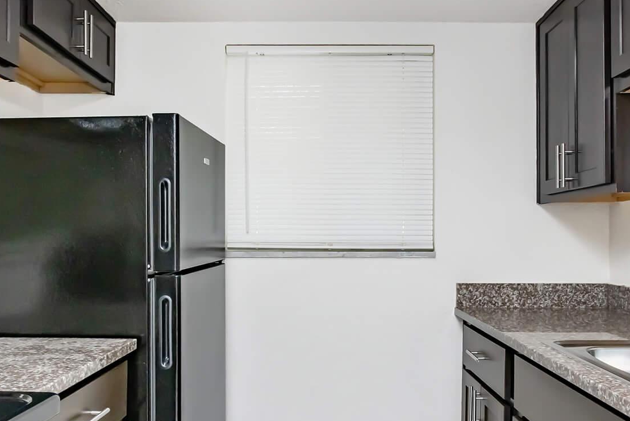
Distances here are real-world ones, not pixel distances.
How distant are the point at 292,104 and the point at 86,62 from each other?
2.90ft

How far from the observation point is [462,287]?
2811mm

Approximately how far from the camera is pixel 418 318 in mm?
2805

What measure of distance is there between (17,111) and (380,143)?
1.62 meters

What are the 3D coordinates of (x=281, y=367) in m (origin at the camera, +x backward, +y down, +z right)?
(-2.81, 0.74, -0.15)

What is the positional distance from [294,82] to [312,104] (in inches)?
5.2

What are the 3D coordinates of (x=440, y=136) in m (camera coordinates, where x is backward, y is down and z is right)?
(-2.86, -0.34, 0.60)

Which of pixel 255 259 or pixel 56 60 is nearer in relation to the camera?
pixel 56 60

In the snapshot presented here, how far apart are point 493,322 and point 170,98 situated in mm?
1758

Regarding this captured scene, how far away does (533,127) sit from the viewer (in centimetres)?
286

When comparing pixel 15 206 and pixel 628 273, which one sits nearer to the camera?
pixel 15 206

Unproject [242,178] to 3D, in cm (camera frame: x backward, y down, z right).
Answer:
(-288, -14, -33)

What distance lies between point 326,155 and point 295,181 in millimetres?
188

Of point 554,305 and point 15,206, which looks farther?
point 554,305

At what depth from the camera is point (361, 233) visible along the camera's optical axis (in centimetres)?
285

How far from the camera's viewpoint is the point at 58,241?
6.53 ft

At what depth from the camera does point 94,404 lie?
5.48 ft

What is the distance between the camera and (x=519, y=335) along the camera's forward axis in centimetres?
195

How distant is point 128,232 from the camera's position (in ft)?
6.46

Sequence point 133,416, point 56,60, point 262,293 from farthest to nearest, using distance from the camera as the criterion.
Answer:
point 262,293, point 56,60, point 133,416

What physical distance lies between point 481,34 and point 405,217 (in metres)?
0.92

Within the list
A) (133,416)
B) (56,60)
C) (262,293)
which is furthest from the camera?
(262,293)

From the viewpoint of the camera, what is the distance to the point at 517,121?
9.39ft
